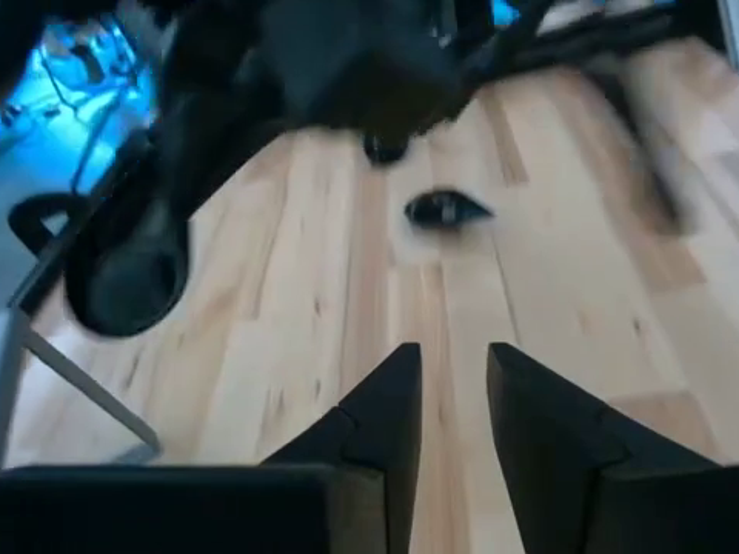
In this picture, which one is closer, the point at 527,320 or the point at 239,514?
the point at 239,514

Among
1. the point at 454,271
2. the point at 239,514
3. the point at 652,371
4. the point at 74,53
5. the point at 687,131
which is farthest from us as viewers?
the point at 74,53

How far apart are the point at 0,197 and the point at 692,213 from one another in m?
3.688

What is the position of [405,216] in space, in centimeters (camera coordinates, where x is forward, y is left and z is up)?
(45.6, -3.4, 5.5)

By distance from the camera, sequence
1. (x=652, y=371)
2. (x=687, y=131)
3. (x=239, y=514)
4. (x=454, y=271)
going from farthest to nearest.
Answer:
(x=687, y=131) → (x=454, y=271) → (x=652, y=371) → (x=239, y=514)

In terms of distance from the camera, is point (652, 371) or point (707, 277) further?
point (707, 277)

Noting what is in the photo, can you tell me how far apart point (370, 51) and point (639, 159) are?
1.231 feet

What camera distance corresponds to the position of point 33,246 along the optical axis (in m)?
0.627

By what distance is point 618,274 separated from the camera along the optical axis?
33.9cm

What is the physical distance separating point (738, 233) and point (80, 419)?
0.502 m

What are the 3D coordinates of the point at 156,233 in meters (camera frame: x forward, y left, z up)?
(0.212, 0.087, 0.018)

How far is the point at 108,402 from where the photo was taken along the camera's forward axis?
0.313 m

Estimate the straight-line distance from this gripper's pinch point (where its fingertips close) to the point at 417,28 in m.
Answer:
0.093

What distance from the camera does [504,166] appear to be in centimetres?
46.8

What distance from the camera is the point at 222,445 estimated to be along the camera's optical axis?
33.6 cm

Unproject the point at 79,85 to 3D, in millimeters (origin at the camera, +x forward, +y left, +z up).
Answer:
(3862, 2134, 1417)

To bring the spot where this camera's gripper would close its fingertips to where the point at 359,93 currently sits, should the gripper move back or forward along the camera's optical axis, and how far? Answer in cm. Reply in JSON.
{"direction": "forward", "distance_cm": 3.7}

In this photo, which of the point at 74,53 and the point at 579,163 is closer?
the point at 579,163

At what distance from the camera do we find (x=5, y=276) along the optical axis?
8.004 feet

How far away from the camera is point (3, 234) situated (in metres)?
2.759

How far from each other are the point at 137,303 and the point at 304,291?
210 millimetres

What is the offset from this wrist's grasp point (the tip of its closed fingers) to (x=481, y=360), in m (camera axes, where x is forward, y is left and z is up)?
(0.214, -0.054, -0.035)

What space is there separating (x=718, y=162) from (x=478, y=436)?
0.311 meters

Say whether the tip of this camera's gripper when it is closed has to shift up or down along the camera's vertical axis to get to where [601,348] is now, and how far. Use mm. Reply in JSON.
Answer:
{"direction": "down", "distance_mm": 25}

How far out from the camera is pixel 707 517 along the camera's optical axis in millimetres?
37

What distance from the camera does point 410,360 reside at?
0.314 ft

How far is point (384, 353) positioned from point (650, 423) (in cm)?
17.2
